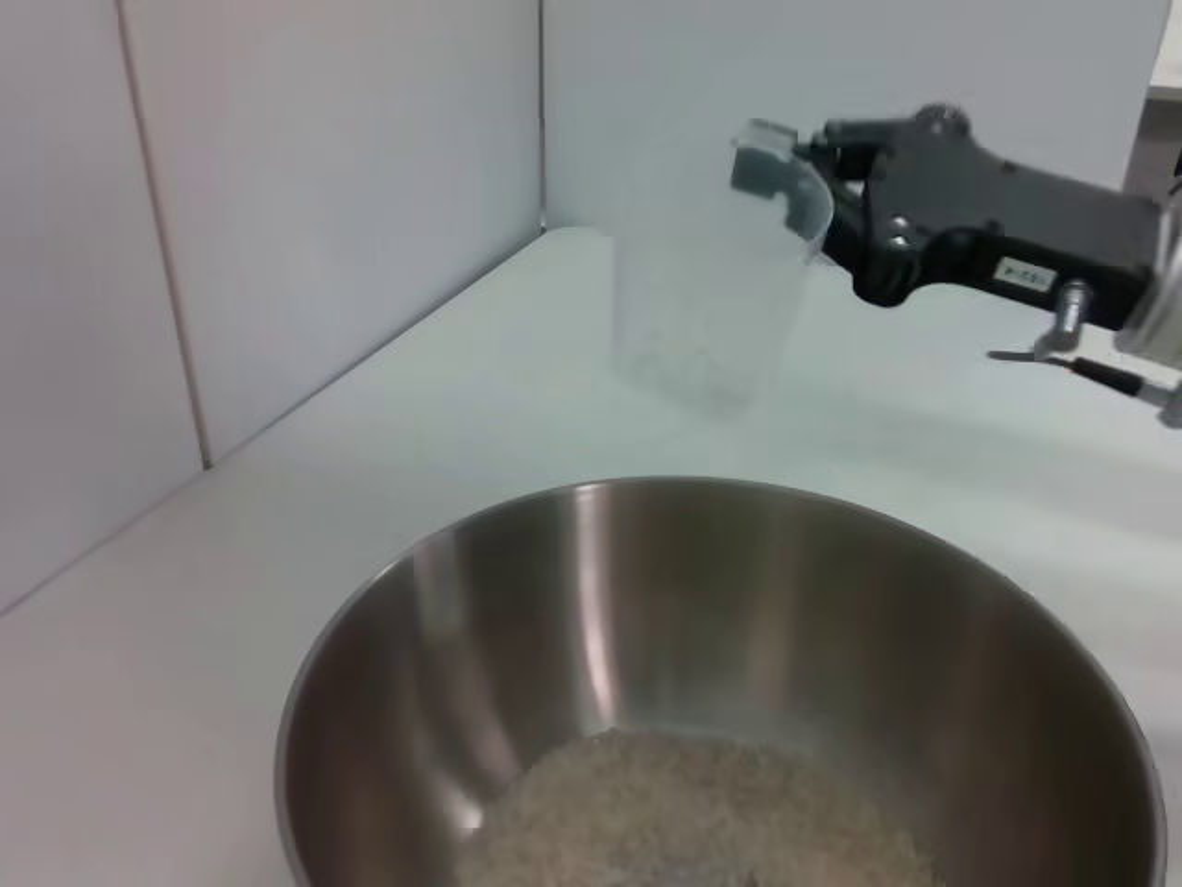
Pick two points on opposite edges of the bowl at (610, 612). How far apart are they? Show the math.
Physical size ≈ 21.9 cm
Edge pixels: (294, 682), (1110, 682)
Apparent size = 1110 - 294 = 816 px
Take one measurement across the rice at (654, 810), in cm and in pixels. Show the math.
Physical size ≈ 12.5 cm
Edge pixels: (492, 810), (878, 810)
Apparent size = 878 - 492 = 386 px
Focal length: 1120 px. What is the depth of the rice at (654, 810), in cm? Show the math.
Distance = focal length × physical size / apparent size = 1120 × 12.5 / 386 = 36.3 cm
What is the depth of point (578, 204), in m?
0.846
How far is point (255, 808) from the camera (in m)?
0.379
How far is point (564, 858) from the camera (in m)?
0.358
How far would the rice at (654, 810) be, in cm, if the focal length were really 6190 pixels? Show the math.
Distance = focal length × physical size / apparent size = 6190 × 12.5 / 386 = 200.5 cm
